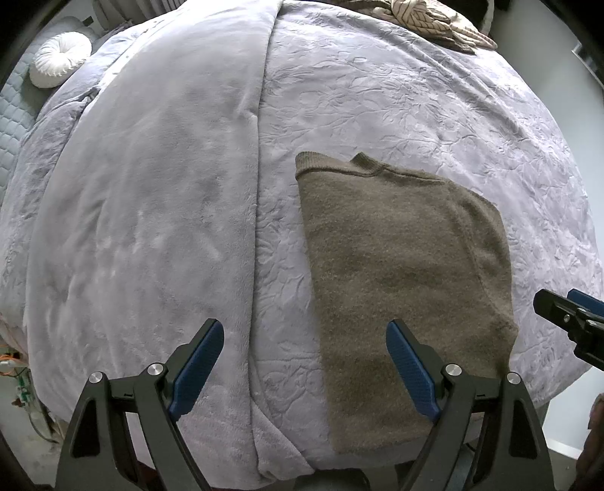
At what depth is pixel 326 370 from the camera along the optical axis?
0.563 ft

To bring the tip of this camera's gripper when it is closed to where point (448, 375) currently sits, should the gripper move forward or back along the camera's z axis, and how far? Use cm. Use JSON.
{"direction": "back", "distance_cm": 6.6}

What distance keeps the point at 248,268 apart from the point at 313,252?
6.8 centimetres

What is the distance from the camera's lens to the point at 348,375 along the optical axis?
6.53 inches

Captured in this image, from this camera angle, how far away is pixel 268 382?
19.8 cm

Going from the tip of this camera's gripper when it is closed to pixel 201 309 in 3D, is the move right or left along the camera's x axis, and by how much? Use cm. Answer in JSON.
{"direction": "left", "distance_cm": 9.6}

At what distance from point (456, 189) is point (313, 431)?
0.957 ft

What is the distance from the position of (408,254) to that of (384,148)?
0.147 m

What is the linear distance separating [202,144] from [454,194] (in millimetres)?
297

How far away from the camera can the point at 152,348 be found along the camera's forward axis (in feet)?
0.624

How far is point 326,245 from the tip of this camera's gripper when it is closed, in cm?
7.8

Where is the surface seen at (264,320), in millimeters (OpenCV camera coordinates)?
(-37, 60, 215)

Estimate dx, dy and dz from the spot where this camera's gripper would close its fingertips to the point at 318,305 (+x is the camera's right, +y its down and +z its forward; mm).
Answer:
(12, 4, 52)

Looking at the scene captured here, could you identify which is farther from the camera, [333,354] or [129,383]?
[333,354]

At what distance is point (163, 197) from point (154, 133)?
0.115 metres

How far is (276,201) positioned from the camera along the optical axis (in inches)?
9.66

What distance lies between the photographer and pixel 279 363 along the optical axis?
0.667ft

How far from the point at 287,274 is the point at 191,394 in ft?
0.536

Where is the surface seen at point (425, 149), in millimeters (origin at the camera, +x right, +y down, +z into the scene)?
(162, -144, 257)

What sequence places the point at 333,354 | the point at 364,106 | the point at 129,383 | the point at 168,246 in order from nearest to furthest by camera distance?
the point at 129,383 < the point at 333,354 < the point at 168,246 < the point at 364,106

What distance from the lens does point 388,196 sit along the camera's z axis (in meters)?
0.209

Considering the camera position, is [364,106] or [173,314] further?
[364,106]

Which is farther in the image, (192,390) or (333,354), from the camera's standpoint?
(333,354)

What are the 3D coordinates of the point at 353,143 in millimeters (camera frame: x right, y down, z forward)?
(61, -137, 254)

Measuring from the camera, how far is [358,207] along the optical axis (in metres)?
0.201

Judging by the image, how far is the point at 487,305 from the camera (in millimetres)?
173

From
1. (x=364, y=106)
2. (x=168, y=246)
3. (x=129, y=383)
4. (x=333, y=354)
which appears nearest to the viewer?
(x=129, y=383)
